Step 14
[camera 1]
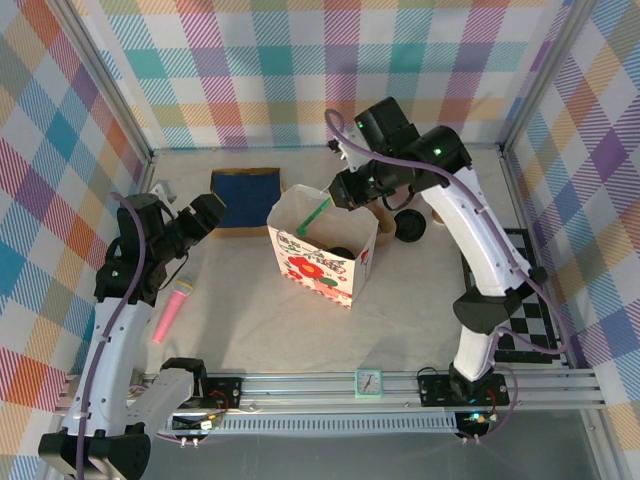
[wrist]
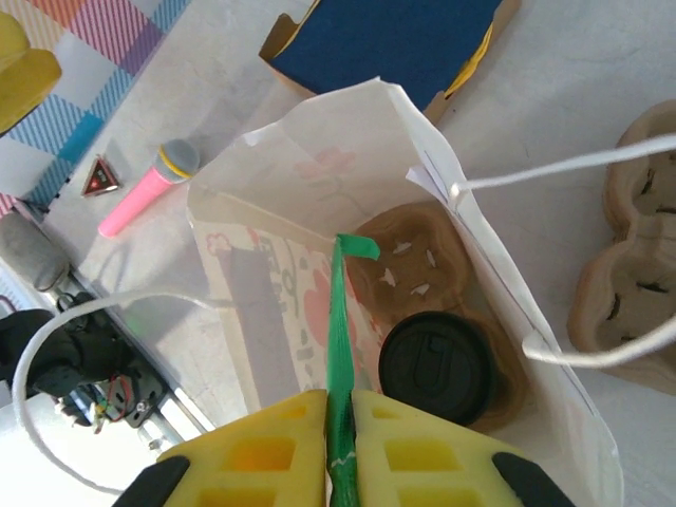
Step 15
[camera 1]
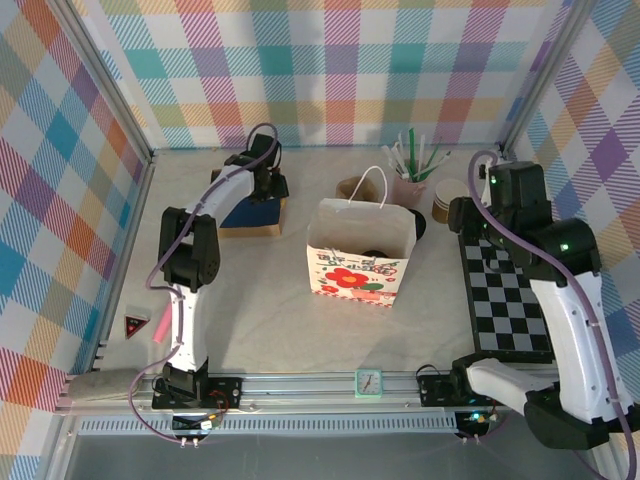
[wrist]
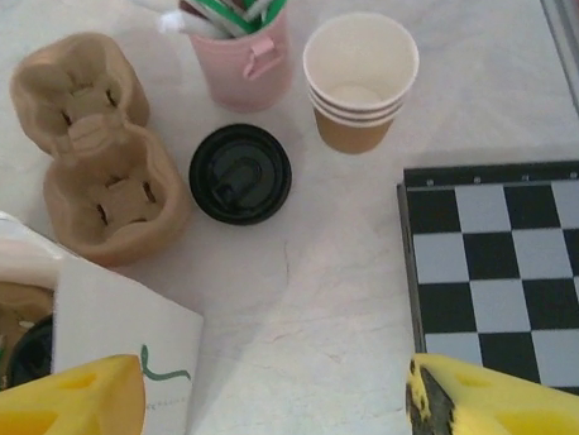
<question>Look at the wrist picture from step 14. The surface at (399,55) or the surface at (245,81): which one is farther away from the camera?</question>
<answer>the surface at (245,81)</answer>
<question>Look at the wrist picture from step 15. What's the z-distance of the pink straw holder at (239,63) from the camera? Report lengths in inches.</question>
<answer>16.6 in</answer>
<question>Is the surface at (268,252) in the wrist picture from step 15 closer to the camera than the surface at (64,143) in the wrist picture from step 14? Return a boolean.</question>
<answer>true</answer>
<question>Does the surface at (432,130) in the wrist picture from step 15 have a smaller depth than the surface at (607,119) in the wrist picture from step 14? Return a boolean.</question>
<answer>false</answer>
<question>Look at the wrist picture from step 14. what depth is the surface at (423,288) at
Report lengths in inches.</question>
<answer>16.8 in</answer>
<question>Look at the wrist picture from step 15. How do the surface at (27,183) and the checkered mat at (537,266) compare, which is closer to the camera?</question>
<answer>the checkered mat at (537,266)</answer>
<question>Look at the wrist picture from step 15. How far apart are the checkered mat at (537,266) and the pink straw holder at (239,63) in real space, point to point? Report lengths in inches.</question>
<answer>11.6 in</answer>
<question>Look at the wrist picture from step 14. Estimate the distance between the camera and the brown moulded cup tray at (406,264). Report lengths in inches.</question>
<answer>17.3 in</answer>
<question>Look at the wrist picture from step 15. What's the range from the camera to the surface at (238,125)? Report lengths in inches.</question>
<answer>17.3 in</answer>
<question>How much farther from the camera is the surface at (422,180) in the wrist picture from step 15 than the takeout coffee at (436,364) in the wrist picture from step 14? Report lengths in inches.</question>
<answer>5.0 in</answer>
